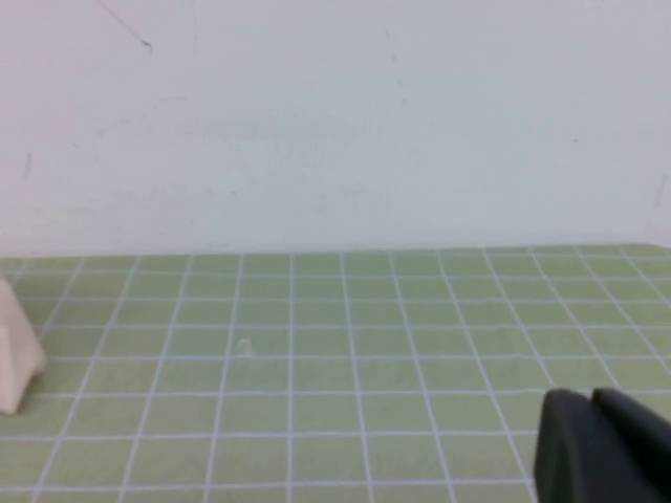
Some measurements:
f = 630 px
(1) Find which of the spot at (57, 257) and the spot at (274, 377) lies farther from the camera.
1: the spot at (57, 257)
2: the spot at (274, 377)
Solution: 1
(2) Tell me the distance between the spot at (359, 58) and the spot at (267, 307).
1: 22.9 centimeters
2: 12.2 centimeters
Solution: 1
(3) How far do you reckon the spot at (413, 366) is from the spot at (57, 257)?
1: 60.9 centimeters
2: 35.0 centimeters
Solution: 2
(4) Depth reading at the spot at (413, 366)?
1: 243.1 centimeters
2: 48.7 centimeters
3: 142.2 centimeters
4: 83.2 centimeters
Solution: 2
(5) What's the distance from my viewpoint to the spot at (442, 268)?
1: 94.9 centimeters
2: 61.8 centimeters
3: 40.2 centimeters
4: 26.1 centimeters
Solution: 2
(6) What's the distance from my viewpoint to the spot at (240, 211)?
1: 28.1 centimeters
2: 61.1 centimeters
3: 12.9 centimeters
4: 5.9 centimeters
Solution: 2
